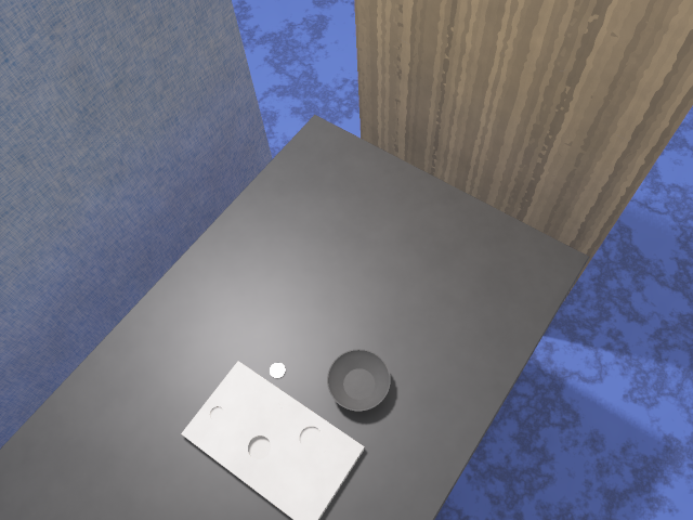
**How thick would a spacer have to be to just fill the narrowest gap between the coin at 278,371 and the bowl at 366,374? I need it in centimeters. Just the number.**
6.8

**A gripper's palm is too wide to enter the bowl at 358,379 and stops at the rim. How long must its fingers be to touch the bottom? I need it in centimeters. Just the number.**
2.2

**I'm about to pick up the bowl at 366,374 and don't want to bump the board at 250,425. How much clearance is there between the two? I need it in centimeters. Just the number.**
2.9

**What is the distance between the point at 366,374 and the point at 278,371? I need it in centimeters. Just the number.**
12.4

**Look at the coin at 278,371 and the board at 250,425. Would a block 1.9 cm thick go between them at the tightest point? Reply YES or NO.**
NO

